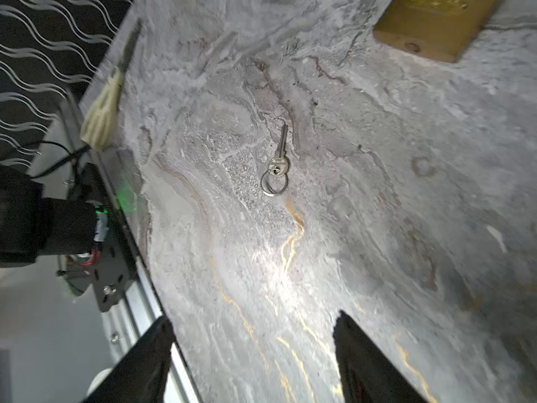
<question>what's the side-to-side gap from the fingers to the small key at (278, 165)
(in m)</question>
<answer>0.024 m right</answer>
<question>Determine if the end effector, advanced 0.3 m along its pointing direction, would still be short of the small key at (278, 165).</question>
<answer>nope</answer>
